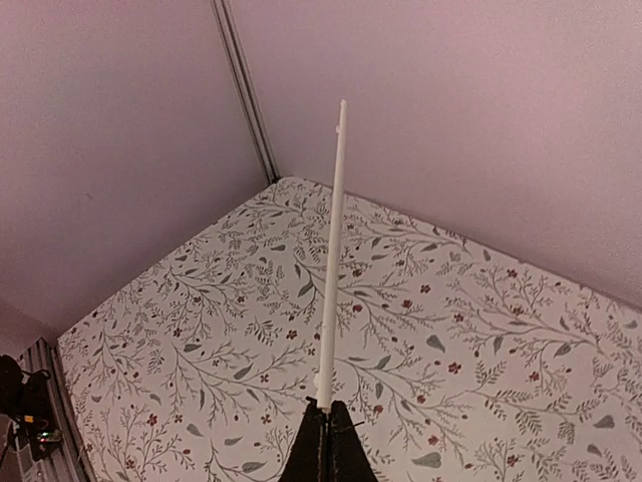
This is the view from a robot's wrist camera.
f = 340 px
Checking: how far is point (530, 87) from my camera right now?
35.5 cm
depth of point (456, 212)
57.0 cm
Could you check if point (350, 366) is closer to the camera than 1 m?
Yep
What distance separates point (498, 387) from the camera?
35.4 cm
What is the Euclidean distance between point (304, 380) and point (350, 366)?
6.4 cm
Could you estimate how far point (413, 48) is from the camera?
44.4 cm
